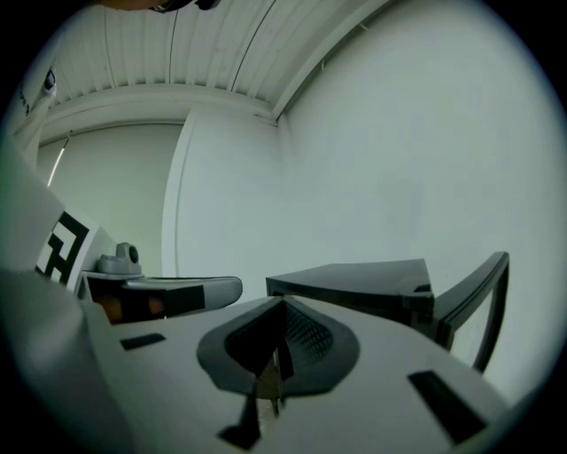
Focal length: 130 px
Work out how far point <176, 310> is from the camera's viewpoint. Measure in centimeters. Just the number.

6.7

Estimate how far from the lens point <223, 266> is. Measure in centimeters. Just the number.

89.0

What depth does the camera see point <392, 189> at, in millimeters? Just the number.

558

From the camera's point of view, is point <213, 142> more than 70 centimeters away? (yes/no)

Yes.

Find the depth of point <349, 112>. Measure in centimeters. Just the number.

72.1

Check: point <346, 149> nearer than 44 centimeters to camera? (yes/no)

No.

